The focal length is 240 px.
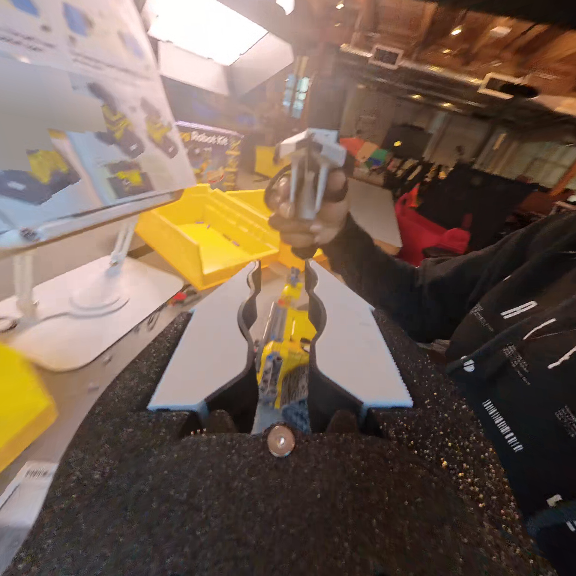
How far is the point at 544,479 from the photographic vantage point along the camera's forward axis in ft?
0.594

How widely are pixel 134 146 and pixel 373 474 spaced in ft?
1.315

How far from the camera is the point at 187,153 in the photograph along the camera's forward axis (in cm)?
62.8

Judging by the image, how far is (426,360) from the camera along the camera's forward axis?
0.247 feet

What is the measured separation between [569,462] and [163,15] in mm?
870

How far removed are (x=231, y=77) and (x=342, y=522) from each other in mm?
887

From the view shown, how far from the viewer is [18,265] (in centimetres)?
26.4

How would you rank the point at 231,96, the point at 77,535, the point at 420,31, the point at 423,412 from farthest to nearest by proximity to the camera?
the point at 420,31
the point at 231,96
the point at 423,412
the point at 77,535

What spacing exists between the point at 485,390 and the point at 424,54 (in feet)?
23.234

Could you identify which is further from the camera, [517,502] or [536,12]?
[536,12]

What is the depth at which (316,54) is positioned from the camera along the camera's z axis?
15.135 feet

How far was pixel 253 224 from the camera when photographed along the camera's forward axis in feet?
1.906

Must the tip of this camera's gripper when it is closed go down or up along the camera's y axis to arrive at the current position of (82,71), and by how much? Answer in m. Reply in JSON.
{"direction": "up", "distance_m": 0.221}

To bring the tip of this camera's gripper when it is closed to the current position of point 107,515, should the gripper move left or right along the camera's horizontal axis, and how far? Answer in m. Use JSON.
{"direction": "left", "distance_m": 0.031}

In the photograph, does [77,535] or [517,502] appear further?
[517,502]

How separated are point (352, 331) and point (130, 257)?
1.739 feet

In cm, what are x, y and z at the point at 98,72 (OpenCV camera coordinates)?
(-21.9, -24.9, 27.9)

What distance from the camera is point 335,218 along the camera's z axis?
310 mm

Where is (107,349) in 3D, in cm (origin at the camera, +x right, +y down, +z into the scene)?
(-23.8, 8.1, 31.8)

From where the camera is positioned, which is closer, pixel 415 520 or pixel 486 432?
pixel 415 520

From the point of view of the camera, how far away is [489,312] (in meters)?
0.297

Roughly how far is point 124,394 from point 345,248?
350 millimetres

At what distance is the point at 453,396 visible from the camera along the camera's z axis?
0.065 metres

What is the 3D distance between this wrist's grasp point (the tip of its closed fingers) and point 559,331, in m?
0.265

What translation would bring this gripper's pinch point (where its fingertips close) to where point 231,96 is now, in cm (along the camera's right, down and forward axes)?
(-15.7, -51.6, 51.7)

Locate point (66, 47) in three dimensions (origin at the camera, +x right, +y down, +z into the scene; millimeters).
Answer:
(-230, -249, 250)

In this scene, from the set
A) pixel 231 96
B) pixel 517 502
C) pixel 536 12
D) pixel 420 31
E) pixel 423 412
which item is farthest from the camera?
pixel 420 31
